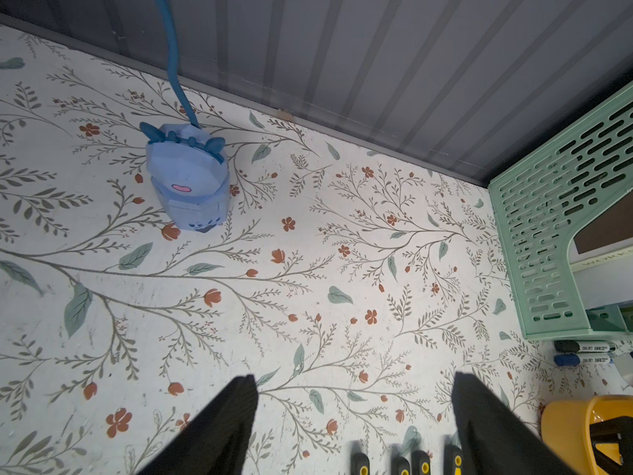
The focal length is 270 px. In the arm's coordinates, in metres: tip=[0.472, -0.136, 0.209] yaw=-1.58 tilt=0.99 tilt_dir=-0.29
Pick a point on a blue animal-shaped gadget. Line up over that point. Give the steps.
Blue animal-shaped gadget: at (186, 164)
Going straight down, the gripper lands at: (274, 383)
Error right in the picture ~ -0.093 m
Error up in the picture ~ 0.135 m
Picture right, in the arm's axes = (cos(yaw), sin(yaw)) = (cos(-1.58), sin(-1.58)) = (-0.009, -1.000)
Picture up, in the arm's axes = (-sin(yaw), cos(yaw)) = (1.000, -0.009)
Move = error right * picture right + error up * picture up = -0.093 * (-0.009, -1.000) + 0.135 * (1.000, -0.009) = (0.136, 0.092) m
Target = tip + move = (0.472, -0.136) + (0.136, 0.092) = (0.608, -0.044) m
Distance to move = sqrt(0.136**2 + 0.092**2) = 0.164 m
Already lined up (within 0.02 m)? 0.164 >= 0.02, so no
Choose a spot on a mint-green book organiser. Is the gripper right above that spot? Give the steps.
Mint-green book organiser: at (561, 187)
Going straight down, the gripper lands at: (274, 383)
Error right in the picture ~ 0.345 m
Error up in the picture ~ 0.224 m
Picture right, in the arm's axes = (cos(yaw), sin(yaw)) = (cos(-1.58), sin(-1.58)) = (-0.009, -1.000)
Picture up, in the arm's axes = (-sin(yaw), cos(yaw)) = (1.000, -0.009)
Move = error right * picture right + error up * picture up = 0.345 * (-0.009, -1.000) + 0.224 * (1.000, -0.009) = (0.221, -0.347) m
Target = tip + move = (0.472, -0.136) + (0.221, -0.347) = (0.693, -0.483) m
Distance to move = sqrt(0.221**2 + (-0.347)**2) = 0.411 m
Lined up (within 0.02 m)? 0.411 >= 0.02, so no
